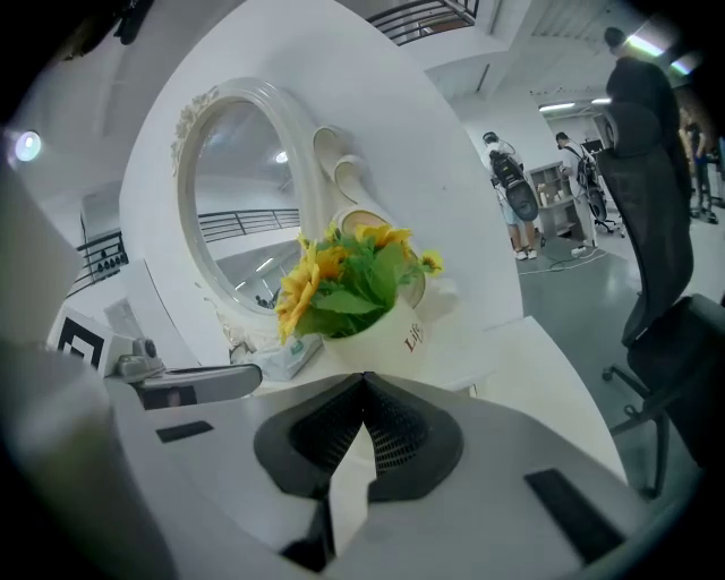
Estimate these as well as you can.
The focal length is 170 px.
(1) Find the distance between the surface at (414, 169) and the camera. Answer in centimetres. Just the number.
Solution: 21.7
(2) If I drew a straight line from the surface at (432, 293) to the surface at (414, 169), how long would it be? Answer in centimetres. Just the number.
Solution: 18.8
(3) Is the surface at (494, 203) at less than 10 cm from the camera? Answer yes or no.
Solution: No
